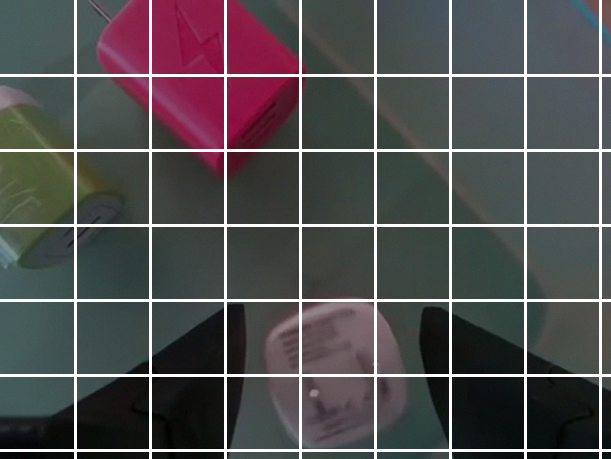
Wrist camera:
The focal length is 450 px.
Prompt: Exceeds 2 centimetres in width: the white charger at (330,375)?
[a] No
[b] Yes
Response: b

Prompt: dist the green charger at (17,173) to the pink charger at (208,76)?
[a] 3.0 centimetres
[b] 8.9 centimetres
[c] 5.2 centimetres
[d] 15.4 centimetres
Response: c

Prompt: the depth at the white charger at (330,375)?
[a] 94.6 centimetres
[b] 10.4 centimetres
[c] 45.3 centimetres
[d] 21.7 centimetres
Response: b

